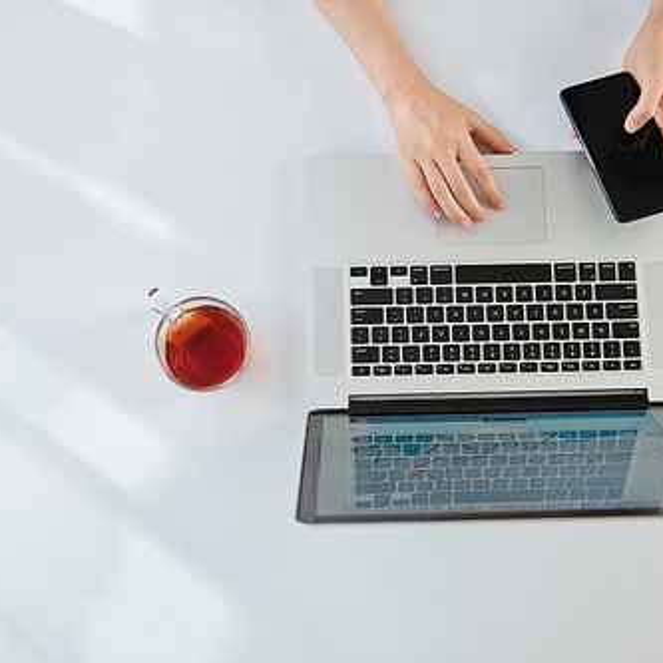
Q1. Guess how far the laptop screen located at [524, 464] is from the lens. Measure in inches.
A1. 22.8

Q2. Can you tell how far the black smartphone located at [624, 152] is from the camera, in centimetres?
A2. 67.0

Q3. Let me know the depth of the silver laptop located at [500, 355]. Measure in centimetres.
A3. 66.6

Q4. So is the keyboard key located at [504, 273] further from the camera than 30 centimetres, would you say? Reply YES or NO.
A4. YES

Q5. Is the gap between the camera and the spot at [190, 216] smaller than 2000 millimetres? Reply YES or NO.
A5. YES

